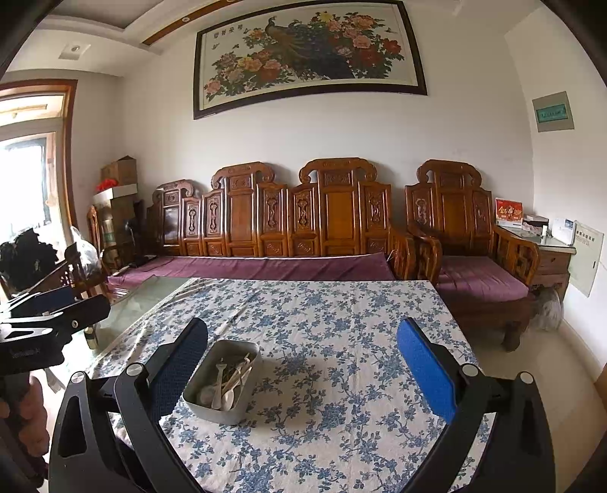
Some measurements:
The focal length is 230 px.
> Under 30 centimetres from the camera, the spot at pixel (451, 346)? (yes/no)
no
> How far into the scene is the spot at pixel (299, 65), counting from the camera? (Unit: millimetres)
roughly 1272 millimetres
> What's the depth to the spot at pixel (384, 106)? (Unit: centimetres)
roughly 128.8 centimetres
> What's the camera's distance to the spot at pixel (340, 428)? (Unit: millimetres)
roughly 337 millimetres
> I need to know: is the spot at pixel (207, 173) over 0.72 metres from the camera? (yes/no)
yes
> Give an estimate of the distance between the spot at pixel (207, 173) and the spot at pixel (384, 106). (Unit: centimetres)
roughly 143.0 centimetres
